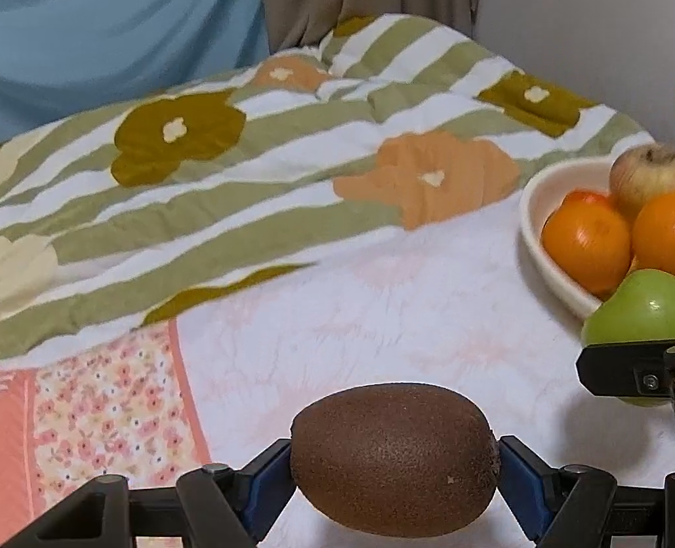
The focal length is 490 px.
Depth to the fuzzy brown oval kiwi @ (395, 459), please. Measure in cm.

12.0

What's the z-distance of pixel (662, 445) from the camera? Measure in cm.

20.0

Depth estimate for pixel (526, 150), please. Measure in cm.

73.9

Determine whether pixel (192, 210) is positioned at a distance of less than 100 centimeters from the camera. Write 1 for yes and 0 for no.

1

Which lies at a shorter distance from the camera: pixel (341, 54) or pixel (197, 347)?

pixel (197, 347)

